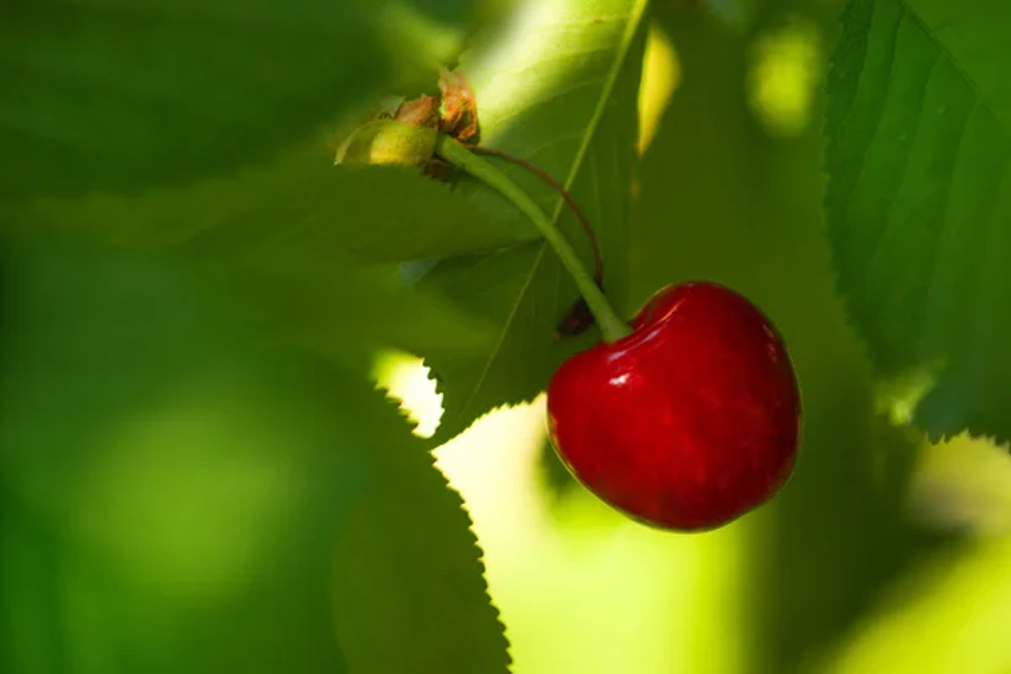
Question: depth of the red cherry near (679, 411)
(Unit: meters) Digits only.
Answer: 0.132

Question: Quick one: depth of the point at (711, 204) (meters)? Digits only.
Answer: 0.173

Question: Farther one, the point at (165, 235) or the green stem near (545, 228)?
Answer: green stem near (545, 228)

